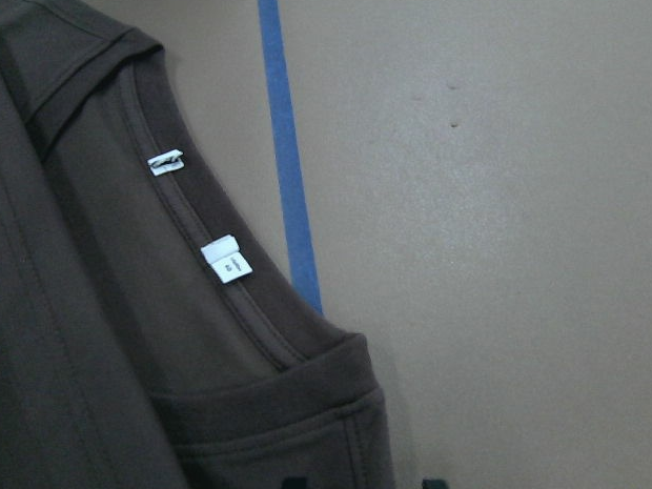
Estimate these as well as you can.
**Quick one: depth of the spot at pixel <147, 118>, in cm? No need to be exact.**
I'd say 22 centimetres.

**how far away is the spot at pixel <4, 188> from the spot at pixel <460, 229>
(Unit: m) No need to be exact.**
0.19 metres or so.

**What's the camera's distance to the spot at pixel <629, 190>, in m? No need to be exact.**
Roughly 0.20 metres from the viewpoint.

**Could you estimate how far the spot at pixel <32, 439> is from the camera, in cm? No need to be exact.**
Its depth is about 16 centimetres.

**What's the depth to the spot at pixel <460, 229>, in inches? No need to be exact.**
8 inches, roughly.

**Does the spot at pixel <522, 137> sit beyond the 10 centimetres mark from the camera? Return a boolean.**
true

